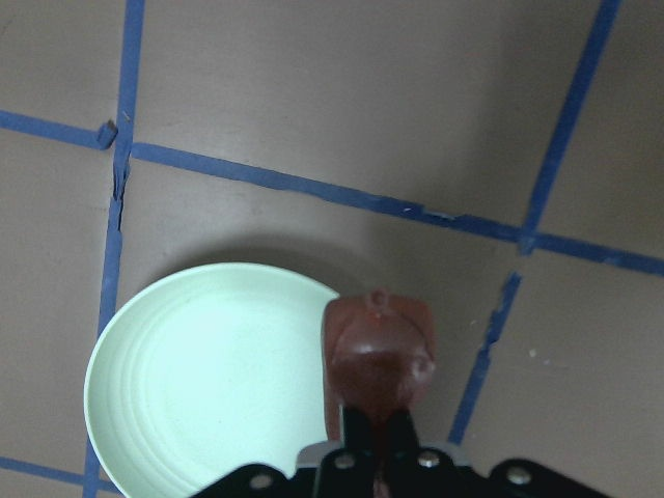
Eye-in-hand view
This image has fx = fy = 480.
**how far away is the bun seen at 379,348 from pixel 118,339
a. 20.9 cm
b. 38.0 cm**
a

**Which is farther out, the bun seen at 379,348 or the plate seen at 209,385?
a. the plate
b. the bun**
a

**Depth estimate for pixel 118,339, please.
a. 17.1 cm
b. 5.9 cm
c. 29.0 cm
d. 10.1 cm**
c

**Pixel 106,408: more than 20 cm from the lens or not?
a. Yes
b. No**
a

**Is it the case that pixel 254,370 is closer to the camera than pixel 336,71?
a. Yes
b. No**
b

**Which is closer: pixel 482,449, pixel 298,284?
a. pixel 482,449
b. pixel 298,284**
b

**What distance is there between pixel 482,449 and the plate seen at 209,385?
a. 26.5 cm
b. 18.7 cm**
b

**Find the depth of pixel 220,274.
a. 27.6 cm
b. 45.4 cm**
a

